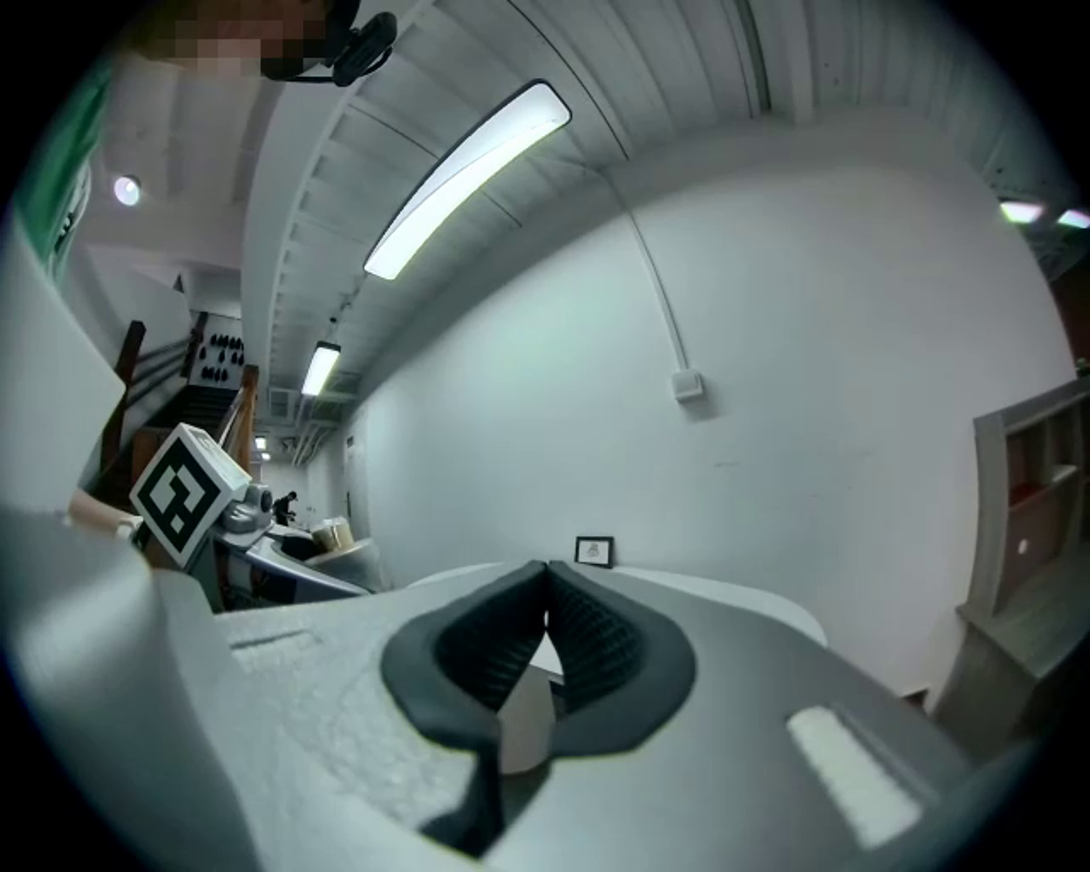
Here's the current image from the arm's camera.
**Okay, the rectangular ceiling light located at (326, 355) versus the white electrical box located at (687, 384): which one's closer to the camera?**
The white electrical box

